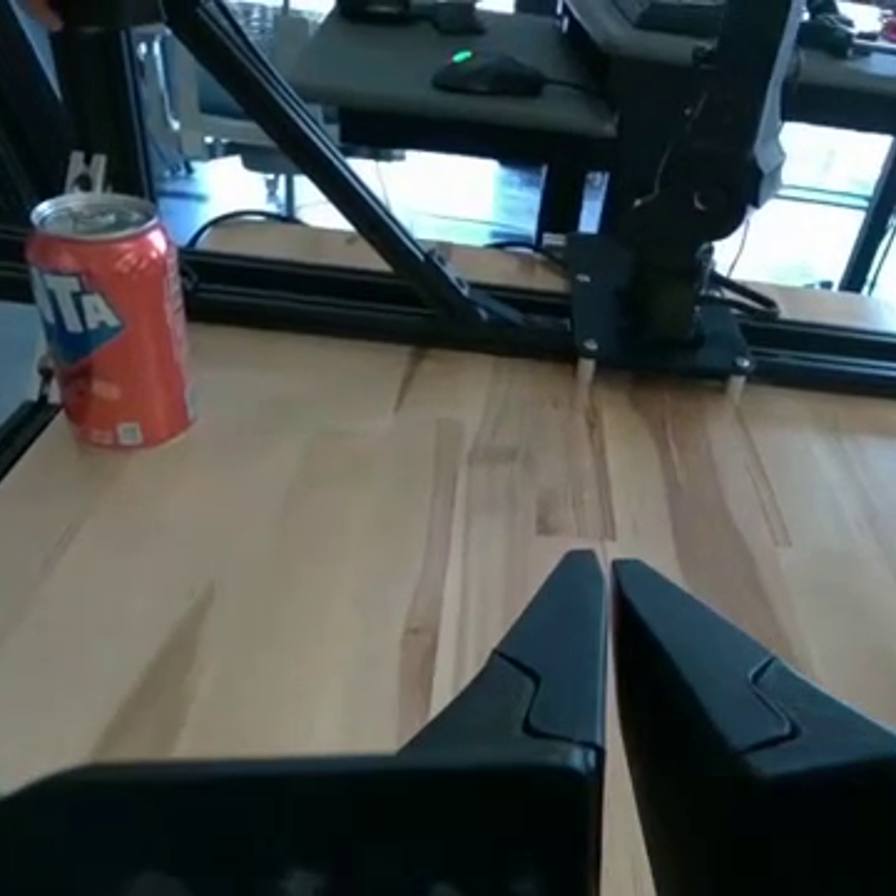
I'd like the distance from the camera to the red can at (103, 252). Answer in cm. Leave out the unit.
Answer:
37.3
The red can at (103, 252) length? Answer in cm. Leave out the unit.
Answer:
13.0
